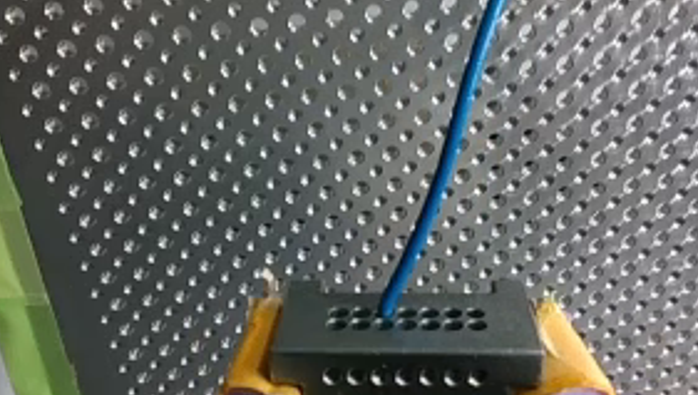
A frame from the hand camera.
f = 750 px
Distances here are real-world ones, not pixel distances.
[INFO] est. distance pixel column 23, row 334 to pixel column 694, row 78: 43 cm
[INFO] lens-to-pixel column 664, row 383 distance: 51 cm
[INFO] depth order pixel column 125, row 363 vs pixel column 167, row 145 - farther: Pixel column 125, row 363
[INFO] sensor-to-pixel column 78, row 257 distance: 46 cm
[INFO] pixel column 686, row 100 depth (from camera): 42 cm
